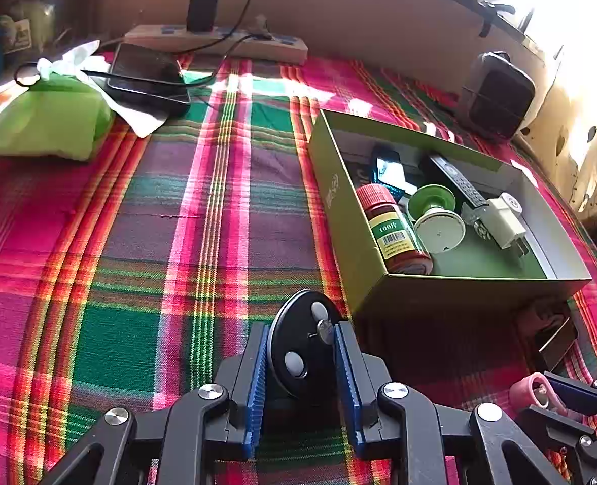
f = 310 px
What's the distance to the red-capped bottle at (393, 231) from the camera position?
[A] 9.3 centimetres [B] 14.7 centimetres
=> B
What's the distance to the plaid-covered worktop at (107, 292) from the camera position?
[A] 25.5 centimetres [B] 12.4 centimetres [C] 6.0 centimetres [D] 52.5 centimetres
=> B
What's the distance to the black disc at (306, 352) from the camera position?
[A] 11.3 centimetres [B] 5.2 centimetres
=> A
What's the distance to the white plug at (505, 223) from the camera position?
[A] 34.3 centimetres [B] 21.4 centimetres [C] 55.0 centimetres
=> B
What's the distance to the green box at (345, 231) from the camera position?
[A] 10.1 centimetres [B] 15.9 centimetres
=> B
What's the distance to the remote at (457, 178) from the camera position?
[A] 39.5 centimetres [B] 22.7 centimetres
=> B
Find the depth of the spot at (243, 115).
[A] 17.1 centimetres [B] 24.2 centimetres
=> B
